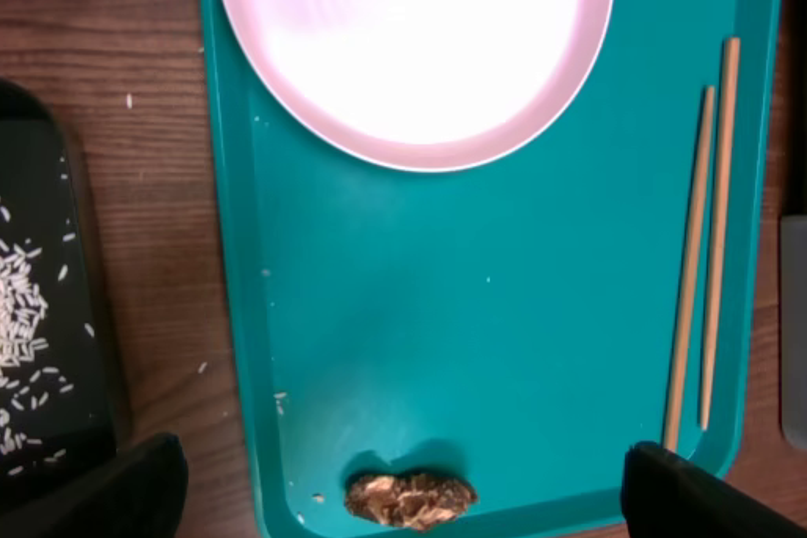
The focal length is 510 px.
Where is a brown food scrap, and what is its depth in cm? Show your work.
Pixel: (421, 501)
Edges: (346, 502), (474, 502)
Size in pixels = 474 - 346 = 128 px
True size ≈ 7.1 cm
Depth = focal length * true size / size in pixels = 510 * 7.1 / 128 = 28.3 cm
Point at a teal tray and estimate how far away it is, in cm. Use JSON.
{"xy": [456, 297], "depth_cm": 28.1}
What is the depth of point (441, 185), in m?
0.268
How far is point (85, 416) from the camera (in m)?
0.247
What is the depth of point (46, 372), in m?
0.239
